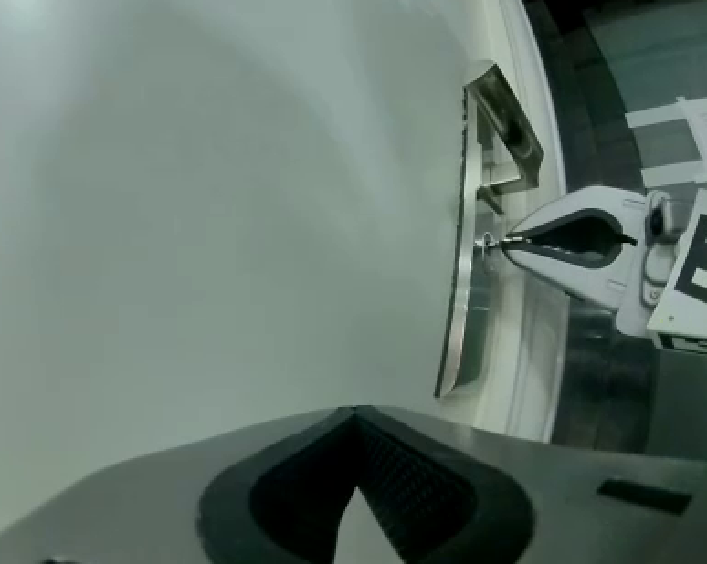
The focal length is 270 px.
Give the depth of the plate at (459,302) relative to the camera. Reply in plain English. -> From the viewpoint of this photo, the plate at (459,302) is 8.4 inches away.
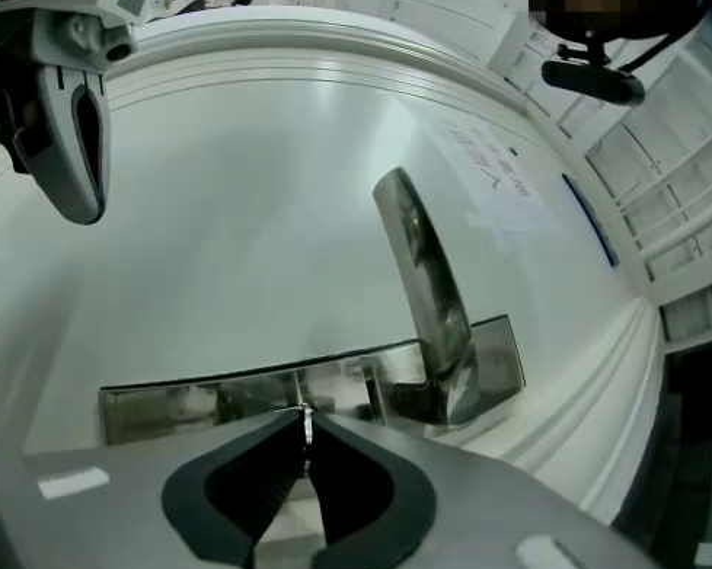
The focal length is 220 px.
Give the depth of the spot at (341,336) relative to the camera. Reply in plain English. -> From the viewpoint of this photo, the spot at (341,336) is 5.7 inches away.
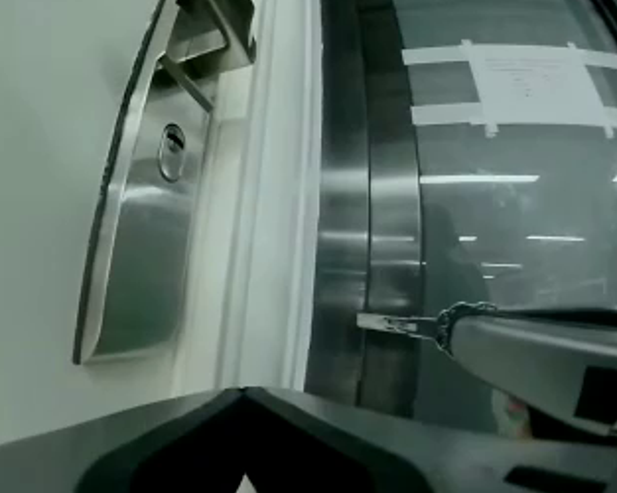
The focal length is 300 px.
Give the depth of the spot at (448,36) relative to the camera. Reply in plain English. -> From the viewpoint of this photo, the spot at (448,36) is 25.9 inches away.
